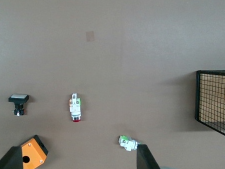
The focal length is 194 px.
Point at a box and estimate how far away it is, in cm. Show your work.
Pixel: (31, 155)
Edges: (22, 143), (37, 167)
Apparent size = sqrt((37 - 22)**2 + (167 - 143)**2) = 28 px
True size ~ 7.7 cm
Depth = focal length * true size / apparent size = 194 * 7.7 / 28 = 53.4 cm
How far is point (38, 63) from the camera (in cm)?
58.6
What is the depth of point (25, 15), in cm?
57.3
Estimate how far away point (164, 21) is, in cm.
58.2
